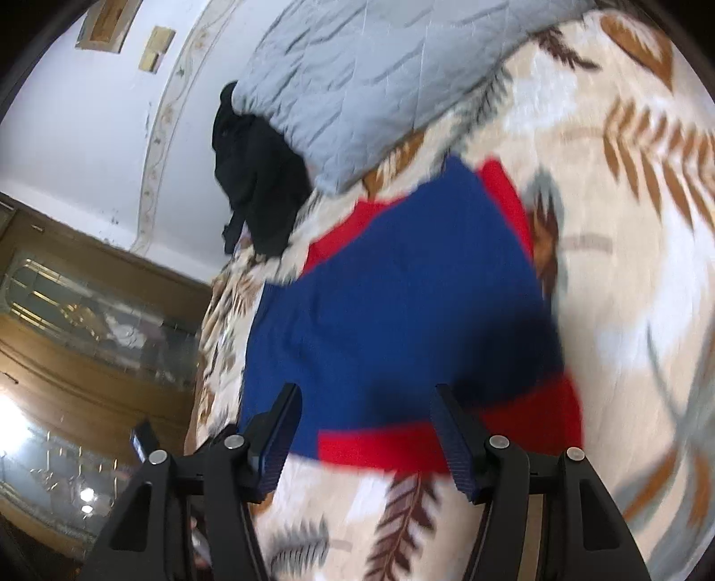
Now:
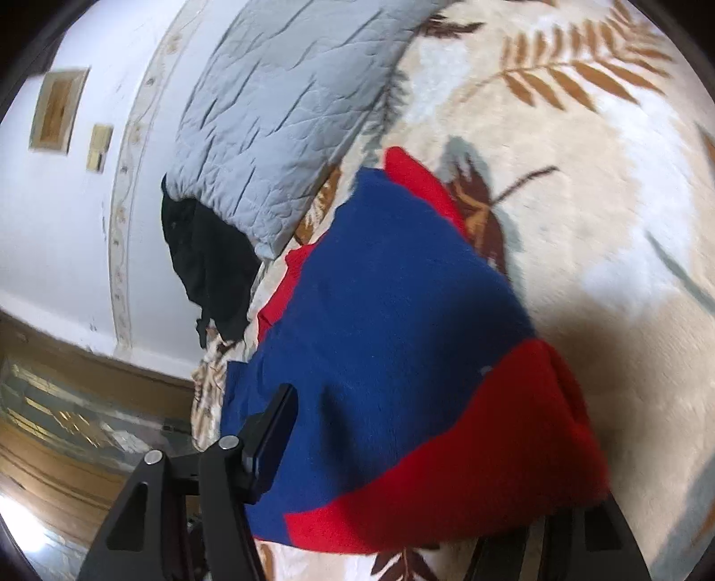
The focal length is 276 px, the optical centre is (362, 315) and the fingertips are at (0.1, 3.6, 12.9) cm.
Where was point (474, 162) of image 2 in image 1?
[555, 203]
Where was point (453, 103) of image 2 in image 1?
[553, 137]
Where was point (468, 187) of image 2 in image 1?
[542, 224]
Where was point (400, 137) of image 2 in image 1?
[494, 140]
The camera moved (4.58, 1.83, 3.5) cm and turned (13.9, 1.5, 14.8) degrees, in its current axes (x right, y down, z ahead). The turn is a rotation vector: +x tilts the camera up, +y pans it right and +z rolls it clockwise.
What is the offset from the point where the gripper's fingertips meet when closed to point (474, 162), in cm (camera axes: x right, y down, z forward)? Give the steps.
In image 1: (555, 203)
Lens distortion: too large to triangulate
Estimated depth ≈ 13.3 cm
Right of the camera ≈ 6.5 cm
Down from the camera ≈ -9.0 cm
Offset = (right, down, depth) - fingertips = (6.5, -9.0, 13.3) - (0.1, 3.6, 12.9) = (6.4, -12.6, 0.4) cm
If I closed now, would that point be between the fingertips? no
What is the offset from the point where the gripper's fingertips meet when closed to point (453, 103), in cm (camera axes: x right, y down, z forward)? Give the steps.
In image 1: (553, 137)
Lens distortion: too large to triangulate
Estimated depth ≈ 15.5 cm
Right of the camera ≈ 6.9 cm
Down from the camera ≈ -16.1 cm
Offset = (right, down, depth) - fingertips = (6.9, -16.1, 15.5) - (0.1, 3.6, 12.9) = (6.8, -19.7, 2.6) cm
If I closed now, would that point be between the fingertips? no
